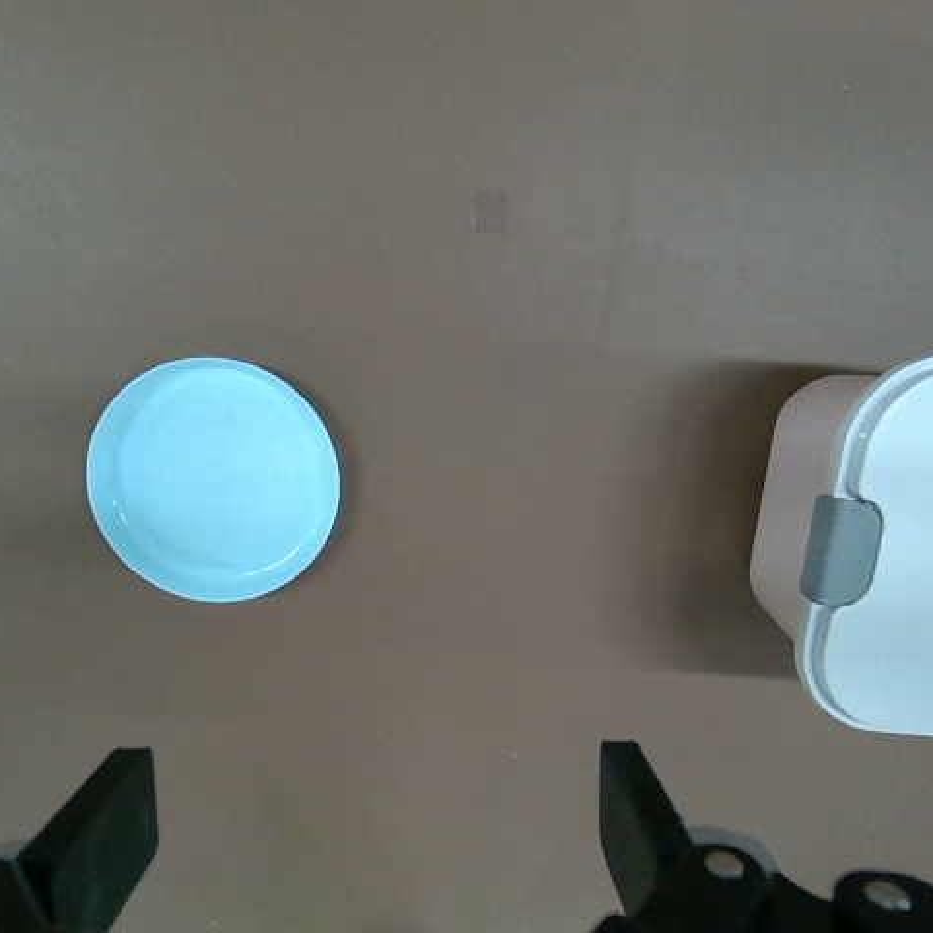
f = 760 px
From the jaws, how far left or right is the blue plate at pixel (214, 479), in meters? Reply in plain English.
The off-center distance of the blue plate at pixel (214, 479) from the gripper centerline is 0.153 m left.
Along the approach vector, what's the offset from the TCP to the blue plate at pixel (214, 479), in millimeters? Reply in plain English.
Only counting the approach direction, the blue plate at pixel (214, 479) is forward of the fingertip plane by 407 mm.
